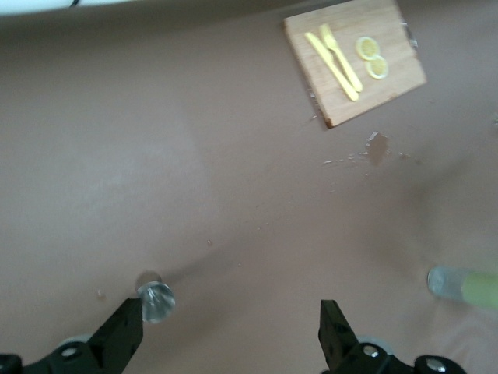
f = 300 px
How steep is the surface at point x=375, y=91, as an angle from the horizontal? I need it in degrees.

Approximately 1°.

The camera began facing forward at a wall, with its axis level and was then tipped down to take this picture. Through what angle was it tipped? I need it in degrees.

Approximately 68°.

